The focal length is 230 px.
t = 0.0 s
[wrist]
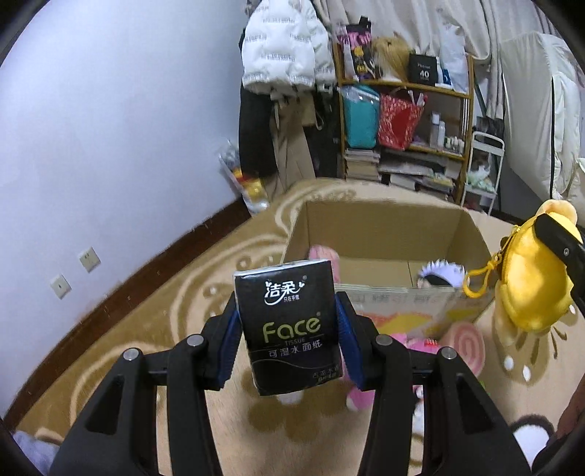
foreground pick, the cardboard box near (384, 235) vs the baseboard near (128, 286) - The cardboard box.
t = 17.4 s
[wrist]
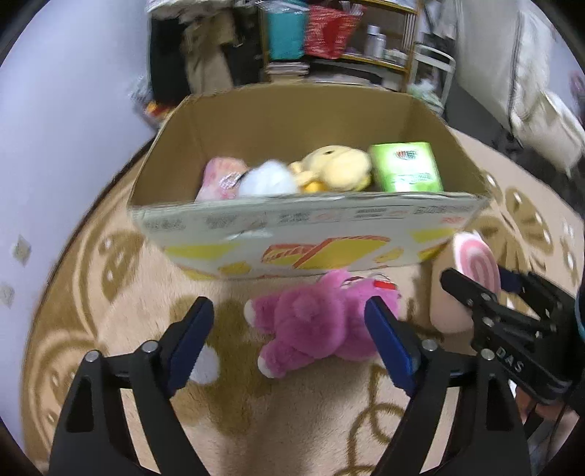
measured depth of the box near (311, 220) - 4.8 inches.
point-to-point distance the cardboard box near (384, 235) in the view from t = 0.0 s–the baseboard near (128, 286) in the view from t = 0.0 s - 44.9 inches.
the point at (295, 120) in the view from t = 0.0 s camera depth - 41.8 inches.
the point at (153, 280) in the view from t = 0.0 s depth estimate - 40.0 inches.
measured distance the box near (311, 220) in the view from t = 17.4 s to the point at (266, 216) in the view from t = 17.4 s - 1.0 inches.
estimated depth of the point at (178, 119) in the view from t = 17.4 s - 6.2 inches.
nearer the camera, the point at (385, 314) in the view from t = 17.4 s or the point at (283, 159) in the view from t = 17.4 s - The point at (385, 314) in the view from t = 17.4 s.
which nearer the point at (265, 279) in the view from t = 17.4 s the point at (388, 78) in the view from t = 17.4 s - The point at (265, 279) in the view from t = 17.4 s.
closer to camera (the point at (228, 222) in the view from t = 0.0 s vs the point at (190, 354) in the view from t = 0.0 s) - The point at (190, 354) in the view from t = 0.0 s.
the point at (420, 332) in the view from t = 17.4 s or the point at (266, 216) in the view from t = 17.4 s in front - The point at (266, 216) in the view from t = 17.4 s.
